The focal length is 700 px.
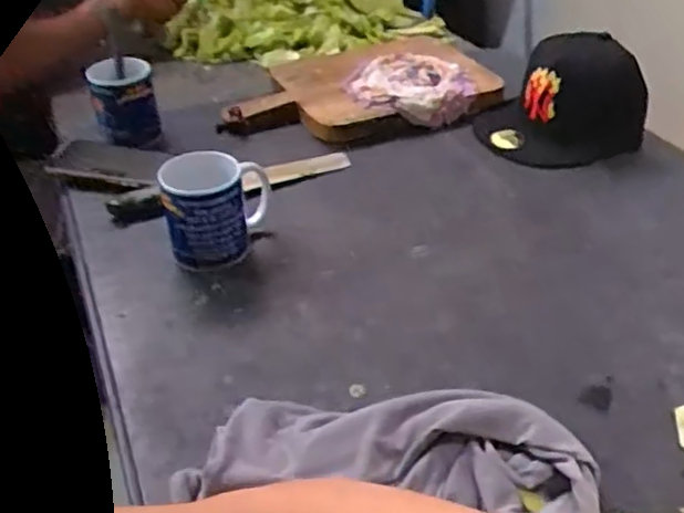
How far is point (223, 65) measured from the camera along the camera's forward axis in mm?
1202

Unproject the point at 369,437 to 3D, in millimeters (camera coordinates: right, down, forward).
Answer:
(19, 130, 500)

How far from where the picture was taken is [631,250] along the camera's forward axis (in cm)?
74.1

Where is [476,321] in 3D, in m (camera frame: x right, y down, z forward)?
(0.128, 0.062, 0.663)

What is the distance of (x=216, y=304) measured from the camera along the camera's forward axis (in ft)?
2.20

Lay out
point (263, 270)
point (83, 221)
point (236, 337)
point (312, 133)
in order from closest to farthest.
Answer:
1. point (236, 337)
2. point (263, 270)
3. point (83, 221)
4. point (312, 133)

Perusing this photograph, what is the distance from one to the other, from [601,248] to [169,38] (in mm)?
853

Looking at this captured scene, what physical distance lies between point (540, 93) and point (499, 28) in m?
1.20

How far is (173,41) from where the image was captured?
1.24 m

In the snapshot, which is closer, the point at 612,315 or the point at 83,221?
the point at 612,315

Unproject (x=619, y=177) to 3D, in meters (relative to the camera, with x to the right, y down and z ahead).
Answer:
(0.341, -0.097, 0.857)

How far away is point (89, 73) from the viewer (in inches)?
34.72

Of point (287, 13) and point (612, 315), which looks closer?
point (612, 315)

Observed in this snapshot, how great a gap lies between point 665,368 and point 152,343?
44.9cm

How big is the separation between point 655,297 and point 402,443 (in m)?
0.33

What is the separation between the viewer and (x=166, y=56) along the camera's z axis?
125.4cm

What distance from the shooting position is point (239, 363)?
23.92 inches

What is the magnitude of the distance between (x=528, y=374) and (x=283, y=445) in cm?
22.5

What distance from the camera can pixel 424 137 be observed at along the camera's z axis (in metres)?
0.92

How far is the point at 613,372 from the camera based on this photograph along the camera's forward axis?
1.925ft

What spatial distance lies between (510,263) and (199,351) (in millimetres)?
338

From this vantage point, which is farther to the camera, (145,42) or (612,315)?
(145,42)

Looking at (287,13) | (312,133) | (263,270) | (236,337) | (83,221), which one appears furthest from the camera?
(287,13)
